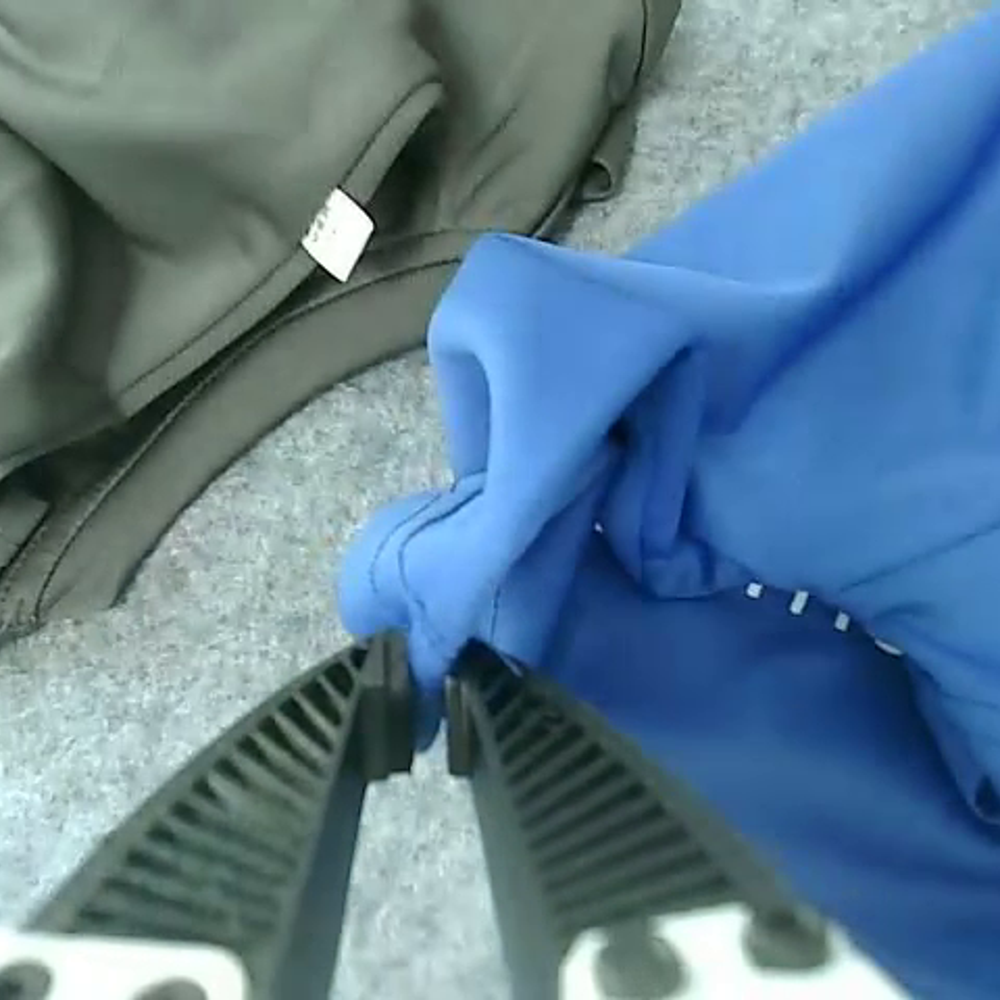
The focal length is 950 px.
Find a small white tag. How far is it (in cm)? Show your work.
Position in the image: (338, 238)
Opposite edges: (321, 265), (358, 204)
Size in pixels = √((358 − 321)² + (265 − 204)²) = 71 px
Real size ≈ 1.4 cm
Distance from the camera = focal length × real size ÷ size in pixels = 950 × 1.4 ÷ 71 = 18.7 cm
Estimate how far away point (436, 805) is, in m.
0.186
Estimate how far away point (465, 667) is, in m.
0.123
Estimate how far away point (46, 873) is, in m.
0.184
